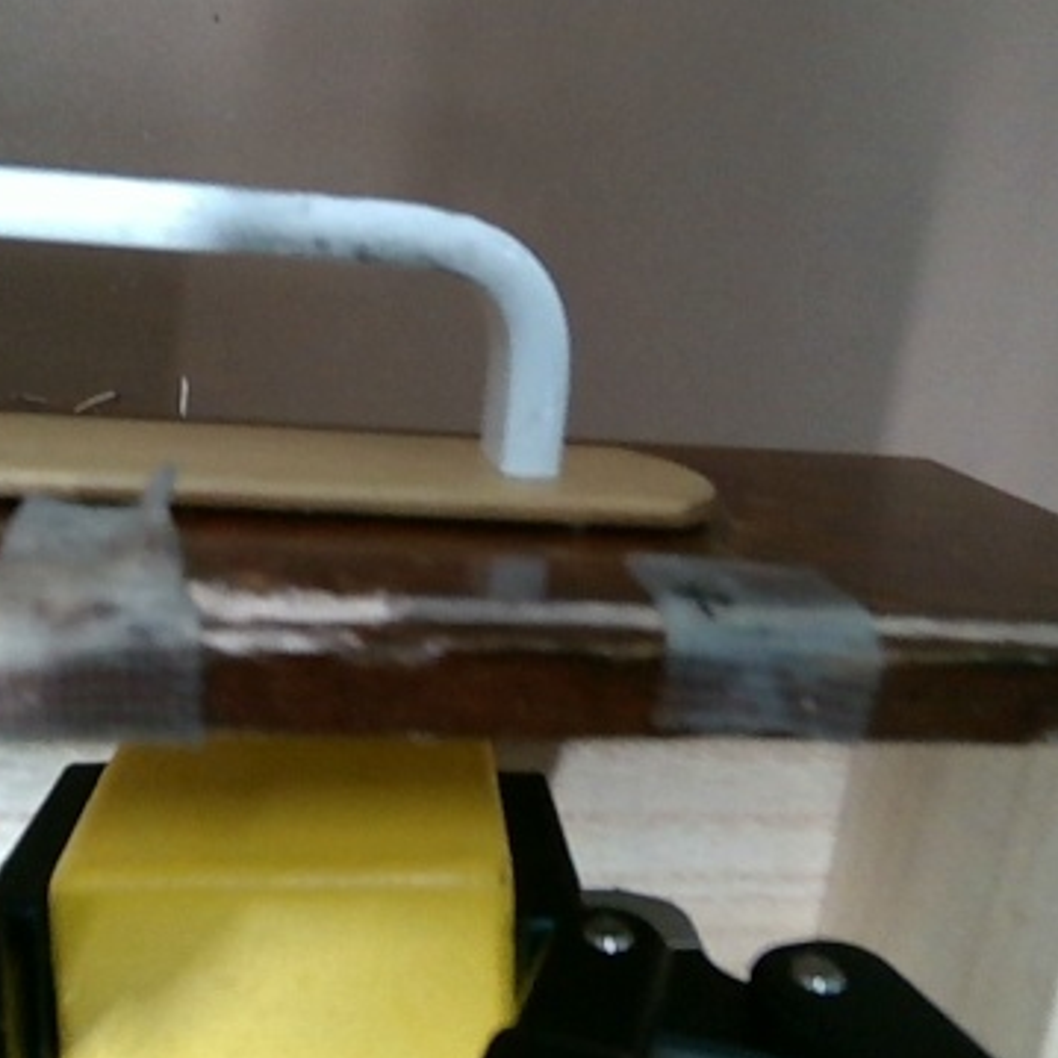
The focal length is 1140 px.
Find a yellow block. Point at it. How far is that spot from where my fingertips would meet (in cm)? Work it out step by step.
Where the fingertips would meet: at (312, 832), depth ≈ 16.4 cm
Yellow block: at (284, 912), depth ≈ 11.9 cm
Forward = object depth - fingertip depth = 11.9 - 16.4 = -4.5 cm
Right of the fingertips ≈ 0.0 cm
Down from the fingertips ≈ -0.8 cm
Total distance = sqrt(forward^2 + right^2 + down^2) = sqrt((-4.5)^2 + 0.0^2 + (-0.8)^2) = 4.6 cm
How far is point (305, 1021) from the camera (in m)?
0.122
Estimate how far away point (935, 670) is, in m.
0.106
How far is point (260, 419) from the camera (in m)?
0.288
